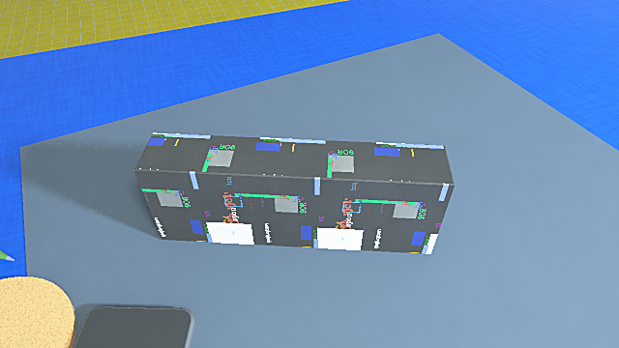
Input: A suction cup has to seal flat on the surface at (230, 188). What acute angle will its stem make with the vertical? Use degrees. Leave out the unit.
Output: 90
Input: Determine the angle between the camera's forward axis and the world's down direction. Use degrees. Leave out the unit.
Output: 45
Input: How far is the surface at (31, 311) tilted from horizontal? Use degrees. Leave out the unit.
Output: 0
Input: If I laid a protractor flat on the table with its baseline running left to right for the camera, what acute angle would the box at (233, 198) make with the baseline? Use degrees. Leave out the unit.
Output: 4
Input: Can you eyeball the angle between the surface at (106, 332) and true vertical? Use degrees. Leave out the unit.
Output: 90
